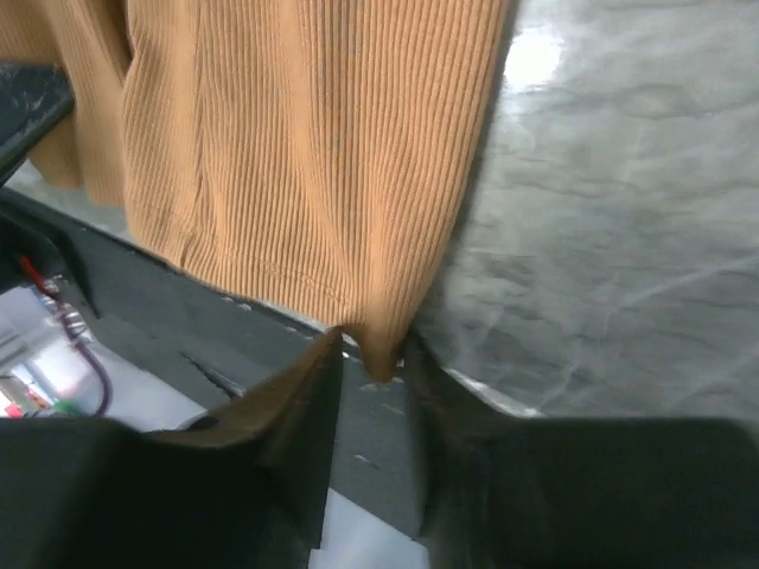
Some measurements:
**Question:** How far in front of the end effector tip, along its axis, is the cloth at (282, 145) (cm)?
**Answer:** ~3.0 cm.

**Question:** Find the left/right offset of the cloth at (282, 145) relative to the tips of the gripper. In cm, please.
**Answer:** 2.4 cm to the left.

